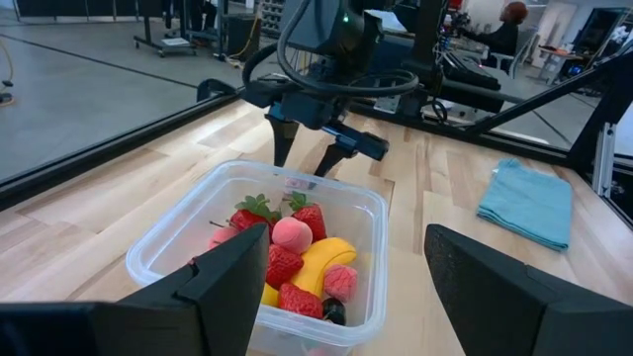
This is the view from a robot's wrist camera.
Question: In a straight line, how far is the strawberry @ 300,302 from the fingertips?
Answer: around 15.4 cm

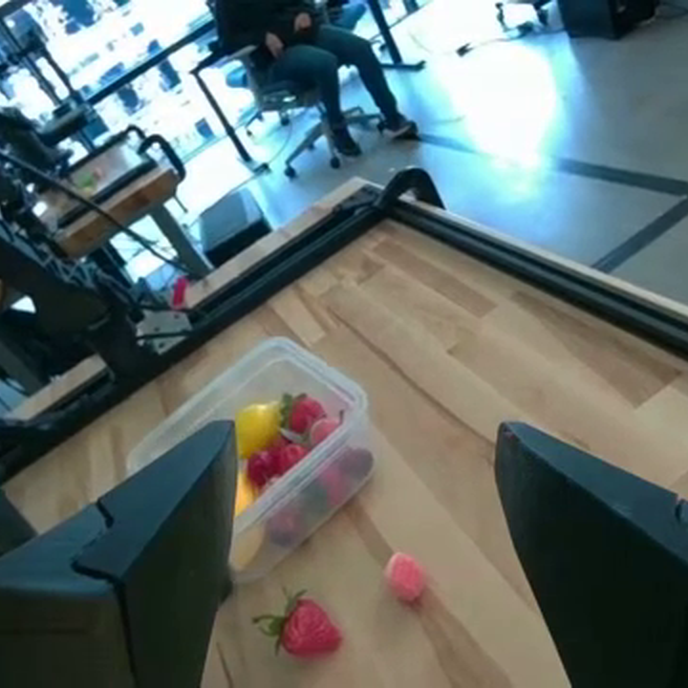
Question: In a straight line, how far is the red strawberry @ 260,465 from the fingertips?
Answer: around 38.3 cm

